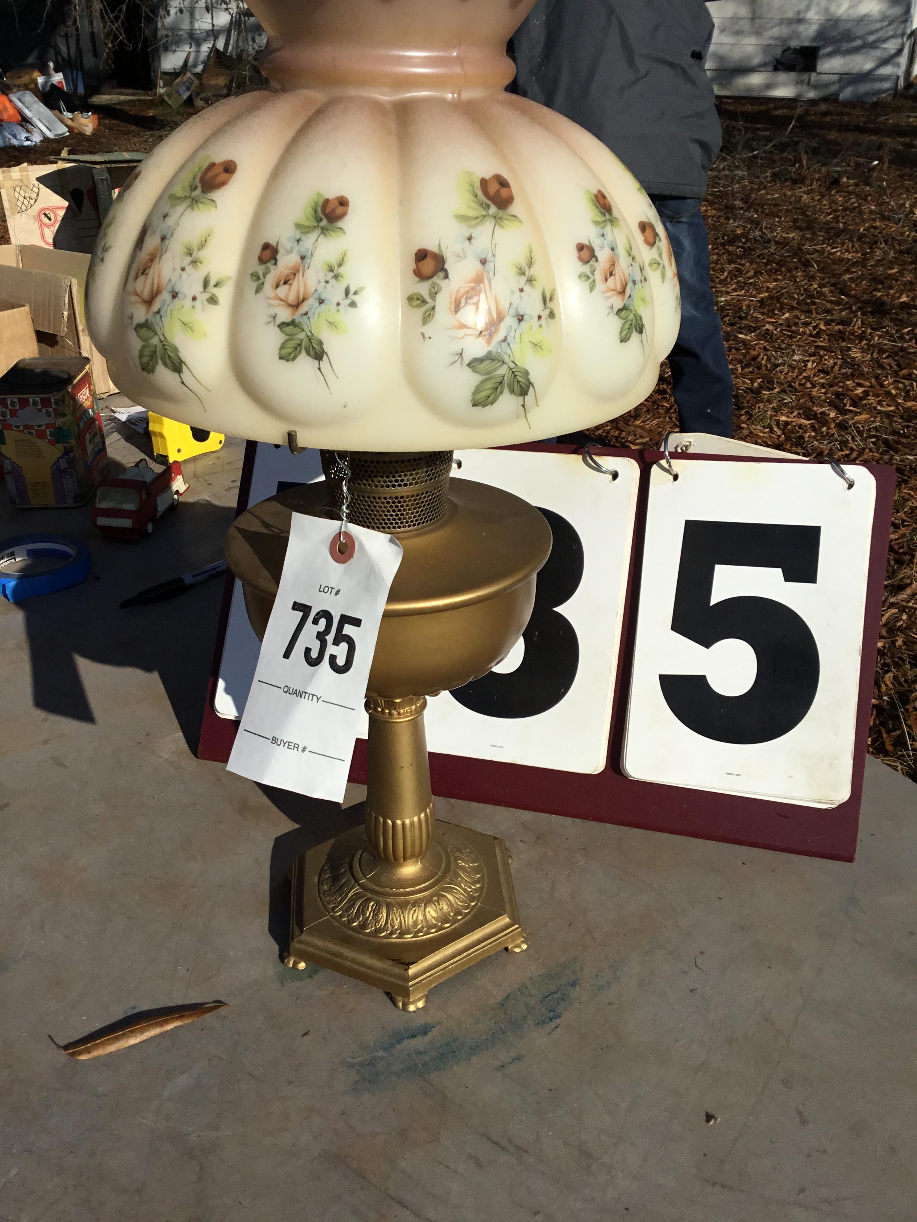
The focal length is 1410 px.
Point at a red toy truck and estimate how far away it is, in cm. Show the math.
Position in the image: (136, 500)
Edges: (94, 526), (180, 472)
Size in the image = sqrt((180 - 94)**2 + (526 - 472)**2) = 102 px
Physical size ~ 8.7 cm
Distance from the camera = focal length * physical size / size in the image = 1410 * 8.7 / 102 = 120.3 cm
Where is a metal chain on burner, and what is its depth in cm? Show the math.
Position in the image: (345, 488)
Edges: (335, 450), (342, 544)
Size in the image = sqrt((342 - 335)**2 + (544 - 450)**2) = 94 px
Physical size ~ 4.6 cm
Distance from the camera = focal length * physical size / size in the image = 1410 * 4.6 / 94 = 69.0 cm
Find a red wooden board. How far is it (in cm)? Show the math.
Position in the image: (614, 785)
Edges: (203, 721), (868, 731)
Size in the image = sqrt((868 - 203)**2 + (731 - 721)**2) = 665 px
Physical size ~ 40.9 cm
Distance from the camera = focal length * physical size / size in the image = 1410 * 40.9 / 665 = 86.7 cm
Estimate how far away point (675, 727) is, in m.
0.871
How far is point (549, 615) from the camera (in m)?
0.907
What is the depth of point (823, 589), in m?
0.867
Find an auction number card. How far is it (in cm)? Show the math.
Position in the image: (750, 631)
Edges: (735, 792), (767, 464)
Size in the image = sqrt((767 - 735)**2 + (792 - 464)**2) = 330 px
Physical size ~ 20.4 cm
Distance from the camera = focal length * physical size / size in the image = 1410 * 20.4 / 330 = 87.2 cm
